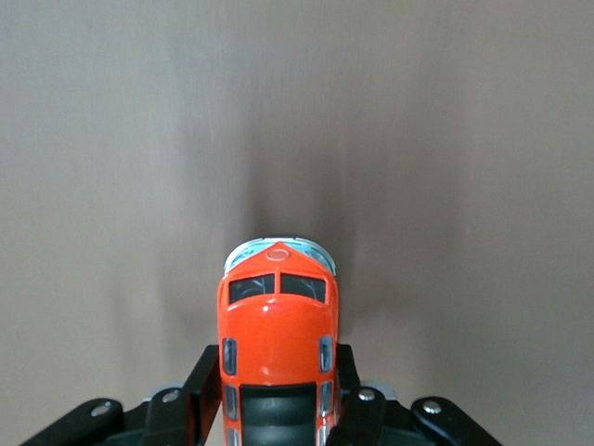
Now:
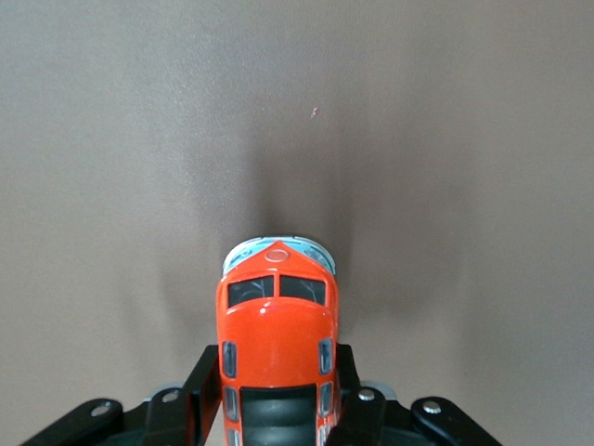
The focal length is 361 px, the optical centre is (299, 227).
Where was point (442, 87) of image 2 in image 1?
[447, 356]
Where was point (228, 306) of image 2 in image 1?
moved
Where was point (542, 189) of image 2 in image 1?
[530, 433]
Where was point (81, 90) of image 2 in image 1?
[135, 357]
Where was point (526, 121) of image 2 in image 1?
[517, 381]
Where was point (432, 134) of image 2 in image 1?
[436, 391]
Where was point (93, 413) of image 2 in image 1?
on the gripper
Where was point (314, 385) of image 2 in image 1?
moved
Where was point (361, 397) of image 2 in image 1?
on the gripper
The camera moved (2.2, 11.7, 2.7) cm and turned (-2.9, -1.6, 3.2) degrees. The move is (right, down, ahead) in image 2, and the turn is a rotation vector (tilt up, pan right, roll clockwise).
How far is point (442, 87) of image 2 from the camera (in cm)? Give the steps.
In image 1: (447, 356)
Lens distortion: small
Corrected for the turn = (447, 356) rotated by (2.9, 1.6, -3.2) degrees = (463, 329)
Parallax in y = 329 - 87 = 242 px
Pixels from centre = 329 - 227 = 102 px
Depth = (focal length * move down - pixels from centre * move ahead) / parallax = (361 * 11.7 - 102 * 2.7) / 242 = (4223.7 - 275.4) / 242 = 3948.3 / 242 = 16.3 cm
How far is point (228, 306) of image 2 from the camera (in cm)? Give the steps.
In image 1: it moved, so can't triangulate
Depth by eye: about 13.0 cm
